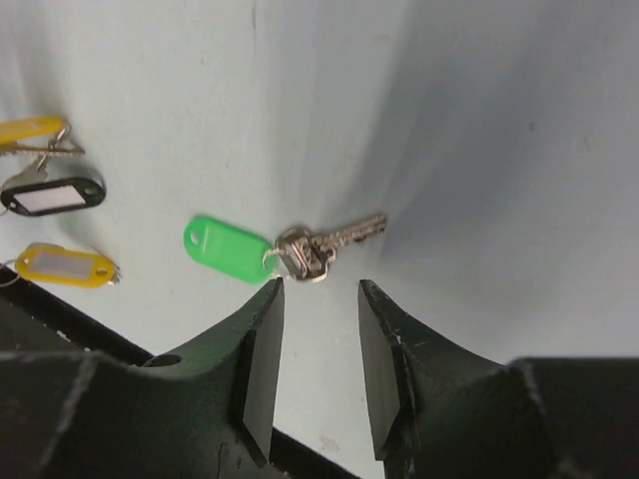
Distance from the claw tips to the green-headed key is estimated at 6 centimeters.
